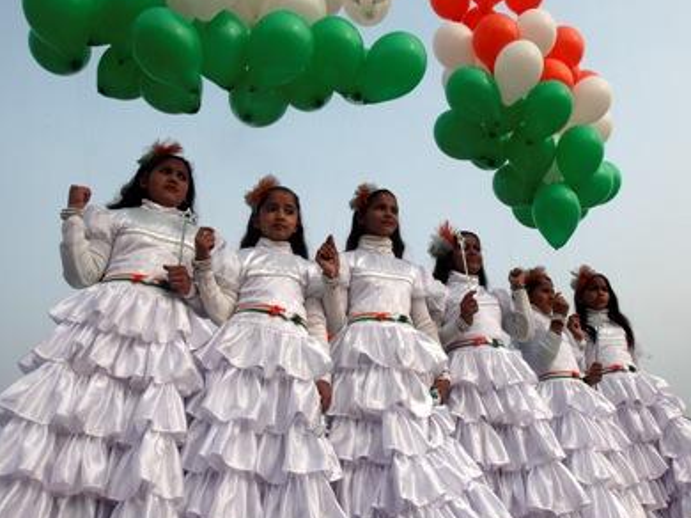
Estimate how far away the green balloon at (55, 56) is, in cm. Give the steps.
Opposite edges: (27, 44), (89, 61)
True size ≈ 39.4 cm
Apparent size = √((89 - 27)² + (61 - 44)²) = 64 px
Focal length ≈ 650 px
Distance from the camera = focal length × true size / apparent size = 650 × 39.4 / 64 = 400.2 cm
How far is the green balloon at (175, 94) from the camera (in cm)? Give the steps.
Opposite edges: (140, 93), (202, 97)
True size ≈ 37.6 cm
Apparent size = √((202 - 140)² + (97 - 93)²) = 62 px
Distance from the camera = focal length × true size / apparent size = 650 × 37.6 / 62 = 394.2 cm
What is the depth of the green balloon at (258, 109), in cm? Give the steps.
Opposite edges: (229, 106), (288, 106)
True size ≈ 37.3 cm
Apparent size = 288 - 229 = 59 px
Distance from the camera = focal length × true size / apparent size = 650 × 37.3 / 59 = 410.9 cm
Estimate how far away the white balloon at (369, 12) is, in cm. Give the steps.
Opposite edges: (343, 9), (390, 7)
True size ≈ 35.3 cm
Apparent size = √((390 - 343)² + (9 - 7)²) = 47 px
Distance from the camera = focal length × true size / apparent size = 650 × 35.3 / 47 = 488.2 cm
